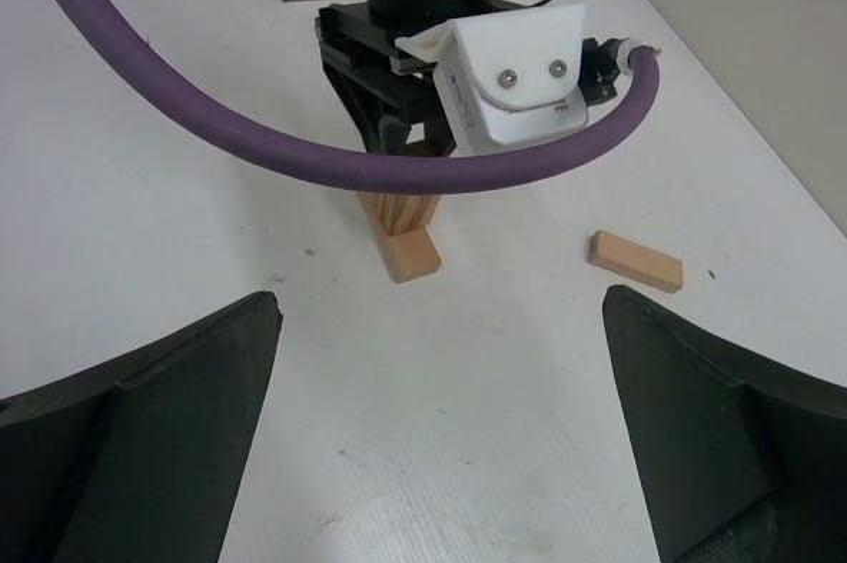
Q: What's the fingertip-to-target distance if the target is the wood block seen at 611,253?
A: 30.0 cm
